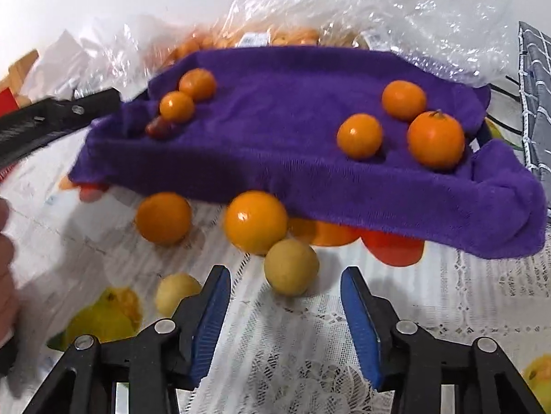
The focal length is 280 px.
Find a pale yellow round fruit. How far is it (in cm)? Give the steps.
Pixel: (291, 266)
Endpoints: (271, 287), (311, 246)
Apparent span = sqrt((311 - 271)**2 + (287 - 246)**2) = 57 px
True span ~ 2.7 cm
Distance from the camera = focal length * true span / apparent span = 280 * 2.7 / 57 = 13.3 cm
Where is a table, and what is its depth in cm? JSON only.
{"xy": [497, 297], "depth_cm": 11.7}
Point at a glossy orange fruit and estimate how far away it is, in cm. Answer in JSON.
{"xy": [256, 222], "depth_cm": 14.1}
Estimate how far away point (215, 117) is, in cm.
25.6
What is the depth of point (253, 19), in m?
0.372
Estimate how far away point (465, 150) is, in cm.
17.6
